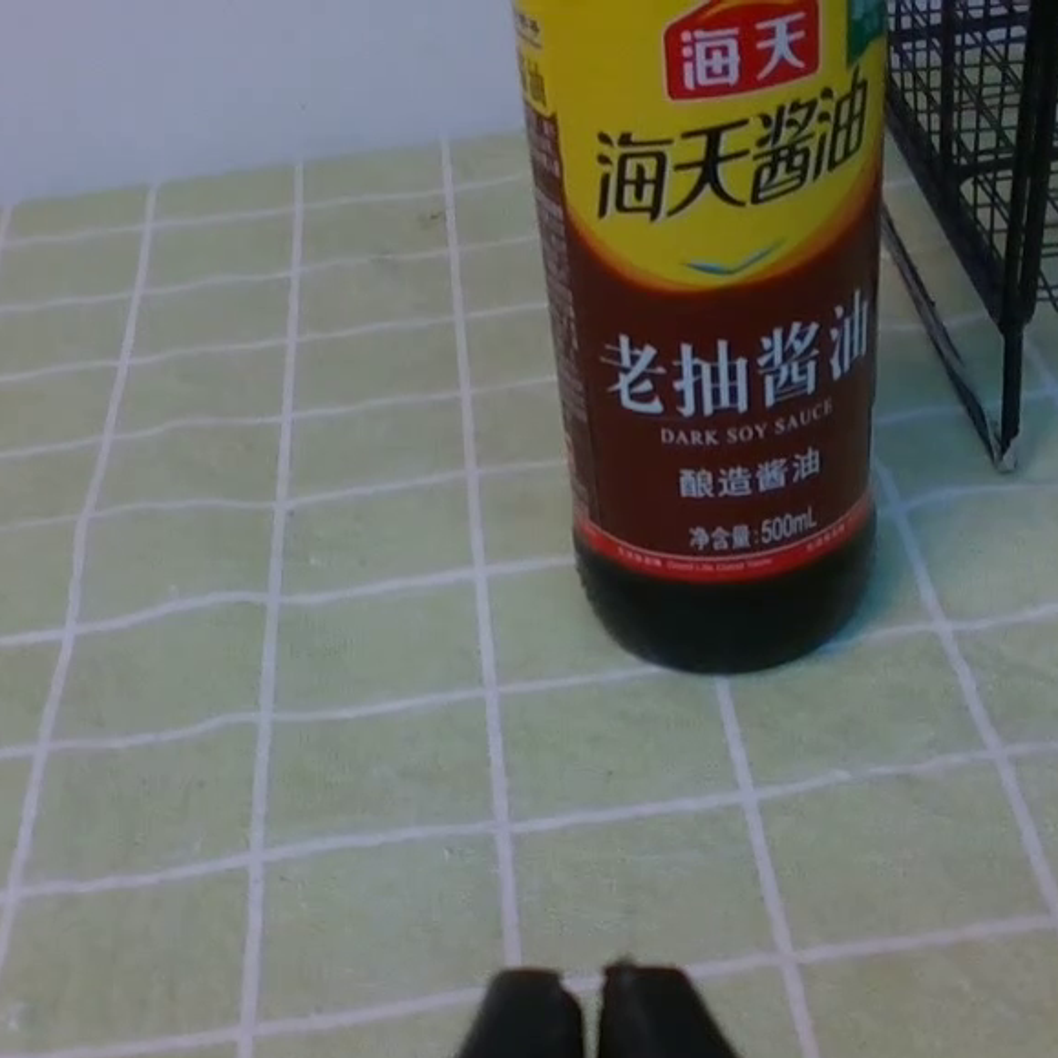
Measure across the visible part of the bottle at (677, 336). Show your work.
Actual size: about 5.8 cm
Endpoints: (554, 336), (874, 336)
Apparent size = 874 - 554 = 320 px
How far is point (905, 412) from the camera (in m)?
0.403
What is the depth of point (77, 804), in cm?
33.5
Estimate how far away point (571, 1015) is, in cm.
10.5
